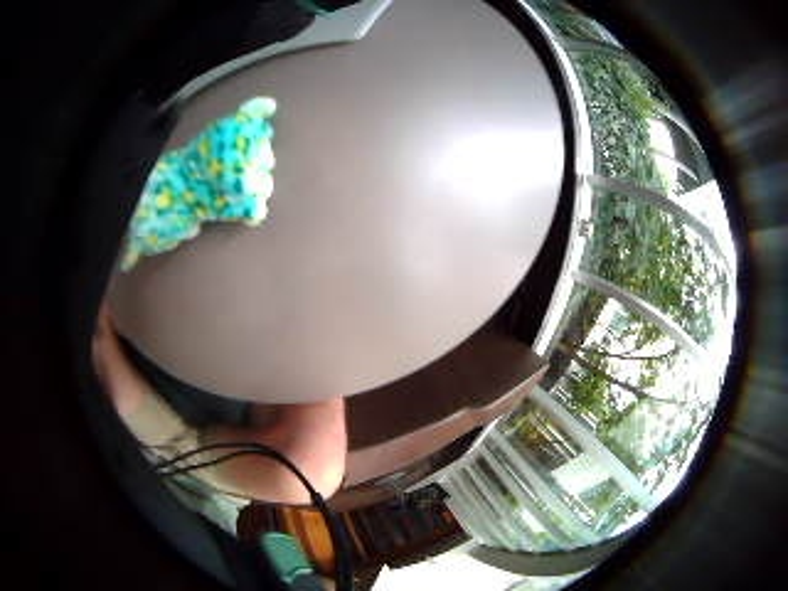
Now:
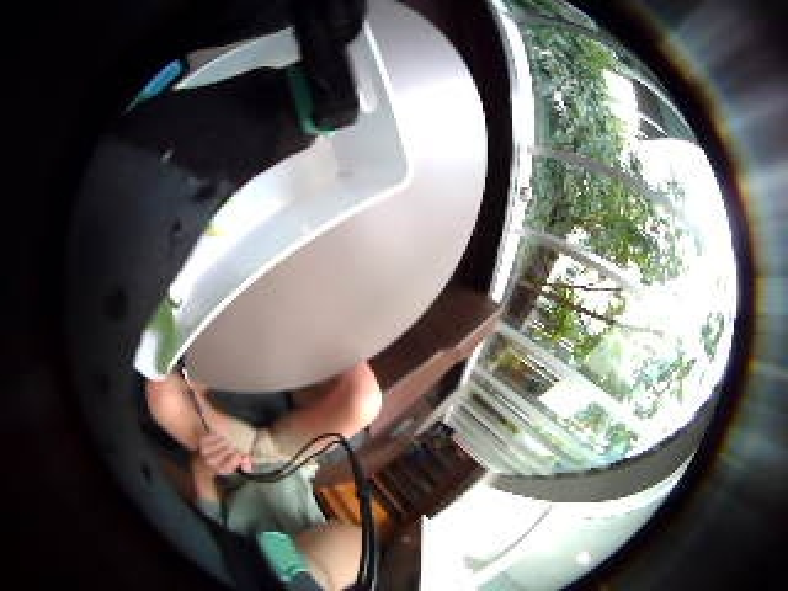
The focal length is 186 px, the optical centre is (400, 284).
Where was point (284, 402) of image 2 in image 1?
[240, 414]
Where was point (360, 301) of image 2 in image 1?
[343, 264]
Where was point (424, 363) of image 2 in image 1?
[440, 420]
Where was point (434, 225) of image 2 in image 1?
[506, 175]
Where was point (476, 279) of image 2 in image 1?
[522, 327]
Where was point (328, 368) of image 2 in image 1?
[264, 387]
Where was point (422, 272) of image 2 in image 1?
[478, 255]
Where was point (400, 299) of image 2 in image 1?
[429, 295]
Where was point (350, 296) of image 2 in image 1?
[322, 241]
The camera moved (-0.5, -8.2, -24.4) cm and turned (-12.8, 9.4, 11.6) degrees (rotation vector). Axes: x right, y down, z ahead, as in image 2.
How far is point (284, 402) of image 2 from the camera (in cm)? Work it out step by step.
Match in image 1: (240, 414)
Lens distortion: too large to triangulate
Estimated depth ≈ 65.4 cm
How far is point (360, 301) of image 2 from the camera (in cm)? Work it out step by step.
Match in image 1: (343, 264)
Lens distortion: small
With the camera's turn undone = (343, 264) rotated by (12.8, -9.4, -11.6) degrees = (296, 234)
Shift in y = 234 - 301 = -67 px
Pixels from centre = 234 - 284 = -50 px
Depth = (focal length · move down - pixels from centre · move ahead) / shift = (186 · (-8.2) - (-50) · (-24.4)) / (-67) = (-1525.2 - 1220) / (-67) = -2745.2 / (-67) = 41.0 cm
